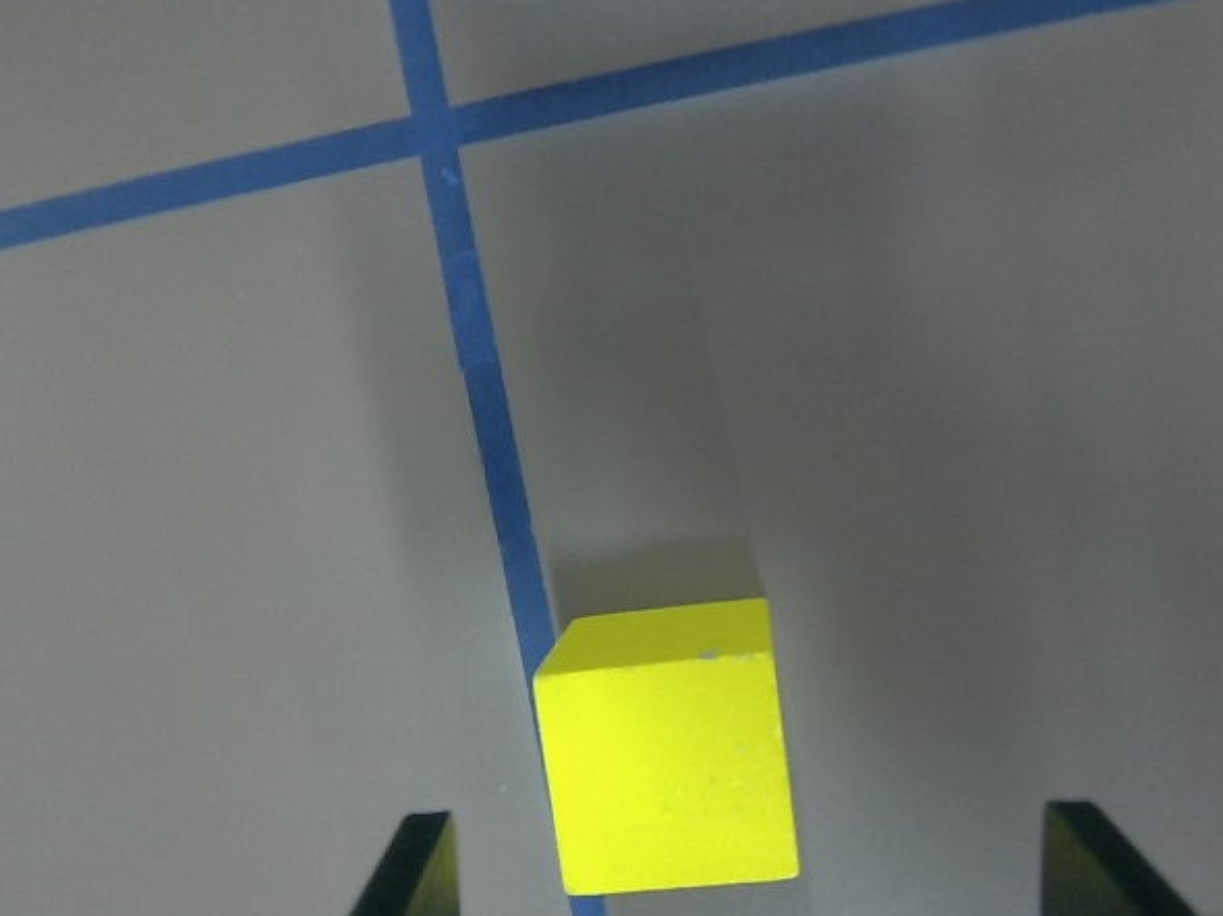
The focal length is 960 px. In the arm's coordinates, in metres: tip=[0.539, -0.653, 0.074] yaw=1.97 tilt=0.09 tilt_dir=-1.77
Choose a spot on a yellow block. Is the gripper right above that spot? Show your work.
Yellow block: at (660, 724)
Spot straight below the gripper: (745, 751)
Offset right in the picture ≈ -0.018 m
Offset up in the picture ≈ 0.006 m
Picture right, in the arm's axes = (cos(yaw), sin(yaw)) = (cos(1.97), sin(1.97)) = (-0.389, 0.921)
Picture up, in the arm's axes = (-sin(yaw), cos(yaw)) = (-0.921, -0.389)
Move = offset right × picture right + offset up × picture up = -0.018 × (-0.389, 0.921) + 0.006 × (-0.921, -0.389) = (0.001, -0.019) m
New position = tip + move = (0.539, -0.653) + (0.001, -0.019) = (0.540, -0.672) m
Length of the move = √(0.001² + (-0.019)²) = 0.019 m
Lined up (within 0.02 m)? 0.019 < 0.02, so yes
